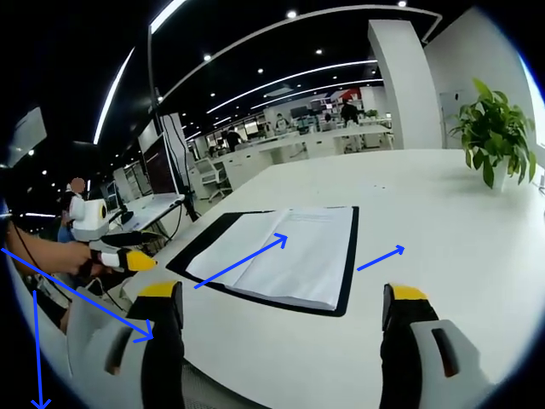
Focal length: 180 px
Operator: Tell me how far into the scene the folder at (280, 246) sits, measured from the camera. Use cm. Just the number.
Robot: 38
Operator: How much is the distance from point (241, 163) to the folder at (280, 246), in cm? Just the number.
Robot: 257
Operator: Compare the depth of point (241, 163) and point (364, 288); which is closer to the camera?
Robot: point (364, 288)
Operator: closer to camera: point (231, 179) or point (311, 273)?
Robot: point (311, 273)
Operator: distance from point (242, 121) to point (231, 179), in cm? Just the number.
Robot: 361
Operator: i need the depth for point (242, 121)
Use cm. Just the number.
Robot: 553
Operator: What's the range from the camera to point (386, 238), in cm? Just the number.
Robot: 32
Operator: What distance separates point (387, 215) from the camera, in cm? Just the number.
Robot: 38
